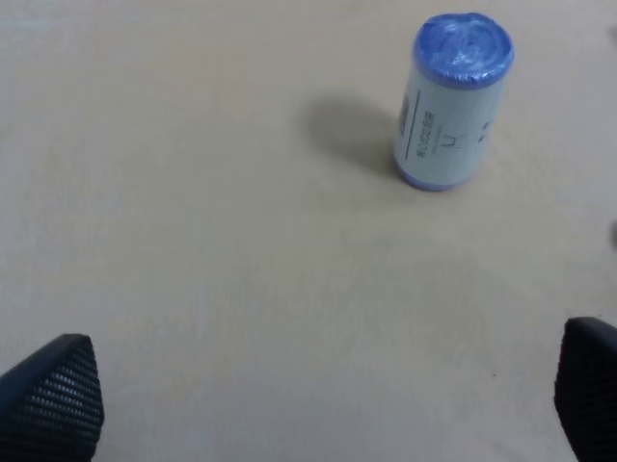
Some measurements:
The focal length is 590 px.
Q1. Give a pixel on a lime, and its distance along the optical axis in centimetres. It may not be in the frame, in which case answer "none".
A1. none

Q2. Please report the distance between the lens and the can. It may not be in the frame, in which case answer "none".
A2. 37.5 centimetres

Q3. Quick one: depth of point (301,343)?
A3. 38.0 centimetres

